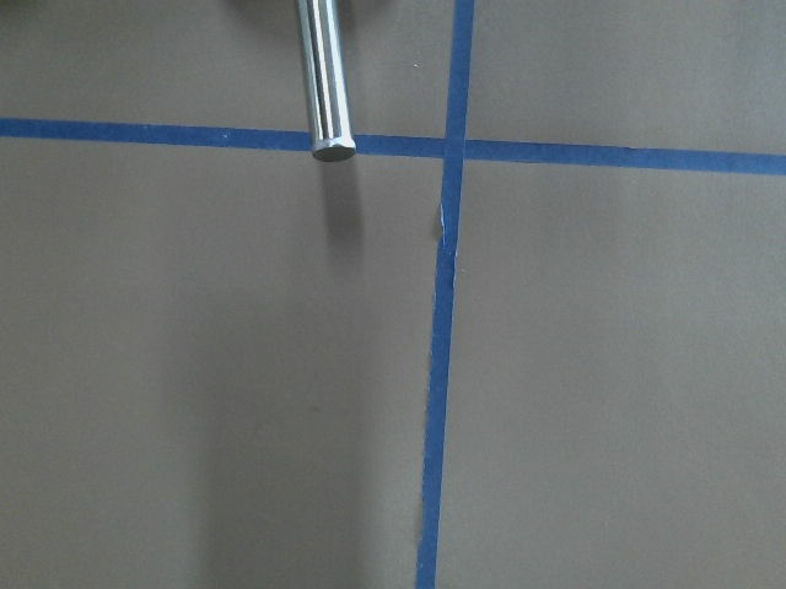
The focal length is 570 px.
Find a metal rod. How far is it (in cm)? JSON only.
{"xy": [332, 140], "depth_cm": 23.3}
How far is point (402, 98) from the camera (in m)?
0.291
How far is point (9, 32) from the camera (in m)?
0.302
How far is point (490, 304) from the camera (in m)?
0.291
